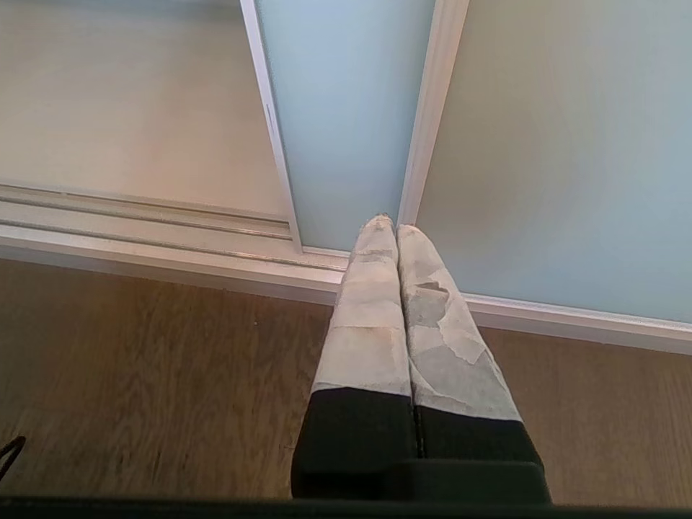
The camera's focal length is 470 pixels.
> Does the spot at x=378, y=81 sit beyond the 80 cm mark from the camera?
no
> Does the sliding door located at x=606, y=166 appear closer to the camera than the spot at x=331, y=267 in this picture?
yes
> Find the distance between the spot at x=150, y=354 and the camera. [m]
about 0.731 m
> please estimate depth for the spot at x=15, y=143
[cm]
about 81.3 cm
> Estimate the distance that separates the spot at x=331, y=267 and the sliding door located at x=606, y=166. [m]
about 0.411 m
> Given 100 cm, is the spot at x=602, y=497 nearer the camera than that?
yes
